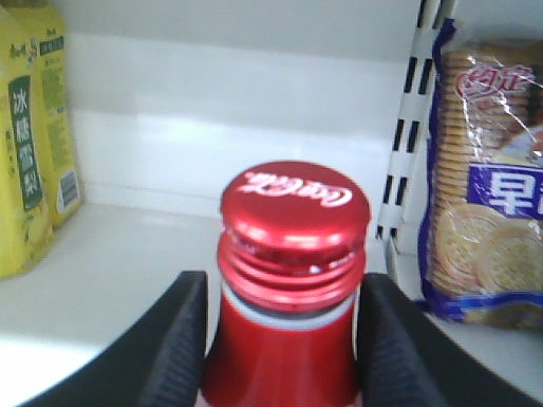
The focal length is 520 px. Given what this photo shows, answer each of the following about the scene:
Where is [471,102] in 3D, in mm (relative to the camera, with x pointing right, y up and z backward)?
(124, 63, -318)

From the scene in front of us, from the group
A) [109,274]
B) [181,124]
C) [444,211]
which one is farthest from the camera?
[181,124]

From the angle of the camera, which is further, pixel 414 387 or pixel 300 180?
pixel 300 180

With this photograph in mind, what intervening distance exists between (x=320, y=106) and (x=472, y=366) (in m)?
0.343

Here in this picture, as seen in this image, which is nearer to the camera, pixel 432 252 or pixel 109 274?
pixel 432 252

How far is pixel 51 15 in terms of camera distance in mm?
381

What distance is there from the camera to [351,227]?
0.088 metres

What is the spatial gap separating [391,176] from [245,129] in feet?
0.421

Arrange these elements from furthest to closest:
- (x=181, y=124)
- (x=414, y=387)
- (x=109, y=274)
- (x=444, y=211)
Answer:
(x=181, y=124), (x=109, y=274), (x=444, y=211), (x=414, y=387)

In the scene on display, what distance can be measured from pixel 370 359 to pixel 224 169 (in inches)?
14.05

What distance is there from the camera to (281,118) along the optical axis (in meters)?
0.417

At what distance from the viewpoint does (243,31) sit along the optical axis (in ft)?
1.269

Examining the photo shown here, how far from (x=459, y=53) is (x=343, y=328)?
274 millimetres

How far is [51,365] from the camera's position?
0.995 ft

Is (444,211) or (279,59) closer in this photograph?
(444,211)

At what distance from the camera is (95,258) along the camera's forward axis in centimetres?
40.0

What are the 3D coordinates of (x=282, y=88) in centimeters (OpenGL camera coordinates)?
(0.9, 9.0, -40.4)

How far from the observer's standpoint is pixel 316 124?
416 millimetres

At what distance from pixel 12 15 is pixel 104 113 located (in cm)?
11.2

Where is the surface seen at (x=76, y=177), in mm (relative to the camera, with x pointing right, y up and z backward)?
(-167, 23, -452)

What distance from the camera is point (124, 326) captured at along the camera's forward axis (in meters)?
0.336

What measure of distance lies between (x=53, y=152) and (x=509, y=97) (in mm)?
328

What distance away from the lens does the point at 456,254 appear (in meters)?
0.337
